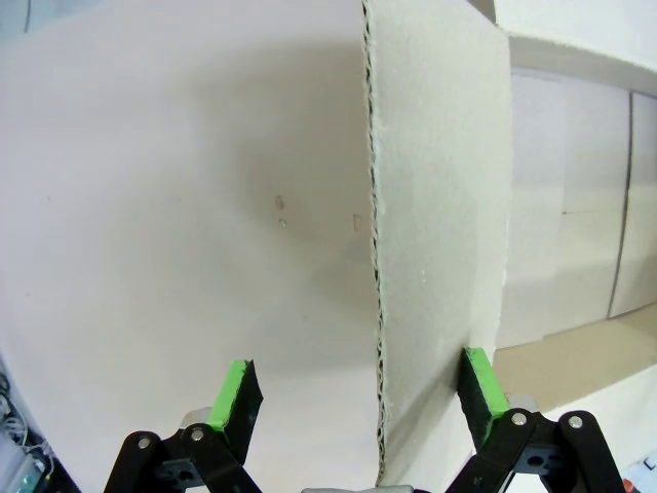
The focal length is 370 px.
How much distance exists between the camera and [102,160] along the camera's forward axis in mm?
235

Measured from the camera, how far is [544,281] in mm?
298

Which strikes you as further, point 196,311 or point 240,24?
point 196,311

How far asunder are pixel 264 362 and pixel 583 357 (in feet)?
0.94

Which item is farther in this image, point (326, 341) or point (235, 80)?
point (326, 341)

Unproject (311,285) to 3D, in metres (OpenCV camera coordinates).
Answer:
(-0.013, 0.025, 0.280)

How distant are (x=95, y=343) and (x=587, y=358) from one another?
0.44 m

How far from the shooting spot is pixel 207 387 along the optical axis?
0.980 ft

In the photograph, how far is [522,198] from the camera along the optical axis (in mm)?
272

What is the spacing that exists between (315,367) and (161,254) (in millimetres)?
154

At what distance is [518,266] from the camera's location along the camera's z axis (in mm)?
290

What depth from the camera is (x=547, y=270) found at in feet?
0.97

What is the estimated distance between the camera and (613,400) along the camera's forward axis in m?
0.23

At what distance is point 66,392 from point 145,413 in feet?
0.30

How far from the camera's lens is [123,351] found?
0.28 metres

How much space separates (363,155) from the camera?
0.837ft

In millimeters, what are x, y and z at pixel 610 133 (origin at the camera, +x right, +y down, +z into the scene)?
(262, -111, 264)

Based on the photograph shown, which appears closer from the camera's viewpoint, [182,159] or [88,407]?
[182,159]

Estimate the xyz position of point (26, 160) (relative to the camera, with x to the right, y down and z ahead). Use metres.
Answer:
(-0.245, -0.074, 0.225)

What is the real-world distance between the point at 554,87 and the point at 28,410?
24.23 inches

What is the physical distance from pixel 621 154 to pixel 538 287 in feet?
0.52
